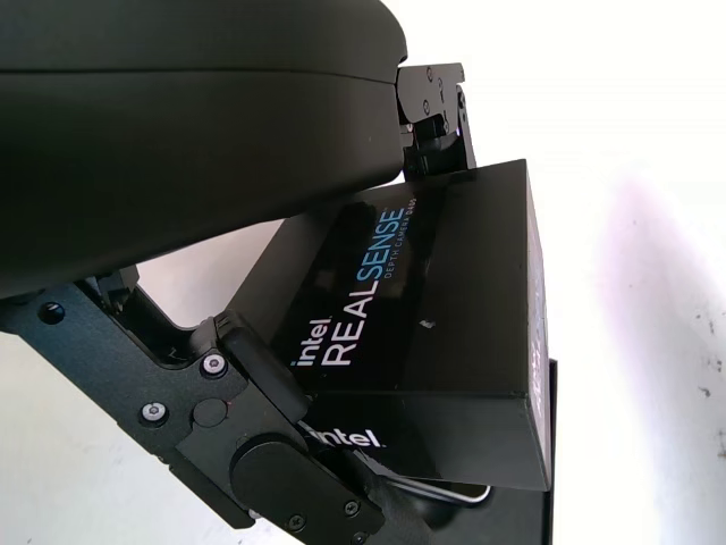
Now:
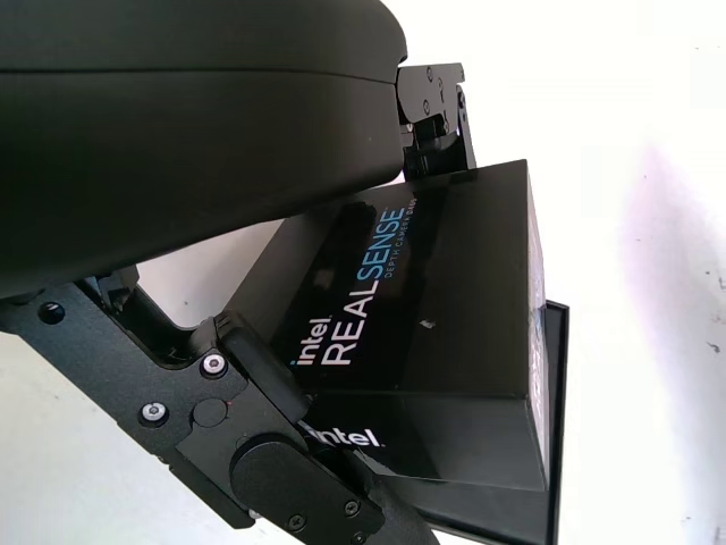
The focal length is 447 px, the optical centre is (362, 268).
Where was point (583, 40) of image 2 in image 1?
[567, 97]
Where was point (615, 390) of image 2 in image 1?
[604, 433]
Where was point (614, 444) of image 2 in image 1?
[605, 487]
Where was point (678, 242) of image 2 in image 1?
[663, 287]
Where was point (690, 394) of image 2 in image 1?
[678, 437]
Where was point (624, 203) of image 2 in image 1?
[610, 251]
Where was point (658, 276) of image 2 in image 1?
[644, 321]
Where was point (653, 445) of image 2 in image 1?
[644, 488]
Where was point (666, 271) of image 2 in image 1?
[652, 316]
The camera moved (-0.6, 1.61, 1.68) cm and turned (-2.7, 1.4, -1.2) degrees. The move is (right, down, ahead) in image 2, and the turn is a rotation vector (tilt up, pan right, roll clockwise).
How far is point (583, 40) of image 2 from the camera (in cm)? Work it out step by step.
In image 1: (567, 97)
Lens distortion: small
With the camera's turn undone = (567, 97) rotated by (2.7, -1.4, 1.2) degrees = (561, 79)
Shift in y = 79 - 40 = 39 px
Pixels from centre = 79 - 268 = -189 px
Depth = (focal length * move down - pixels from centre * move ahead) / shift = (447 * 1.61 - (-189) * 1.68) / 39 = (719.67 - (-317.52)) / 39 = 1037.19 / 39 = 26.6 cm
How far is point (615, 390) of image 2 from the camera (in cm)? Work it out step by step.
In image 1: (604, 433)
Lens distortion: small
With the camera's turn undone = (604, 433) rotated by (2.7, -1.4, 1.2) degrees = (583, 412)
Shift in x = 583 - 615 = -32 px
Pixels from centre = 583 - 362 = 221 px
Depth = (focal length * move right - pixels from centre * move ahead) / shift = (447 * (-0.6) - 221 * 1.68) / (-32) = (-268.2 - 371.28) / (-32) = -639.48 / (-32) = 20.0 cm
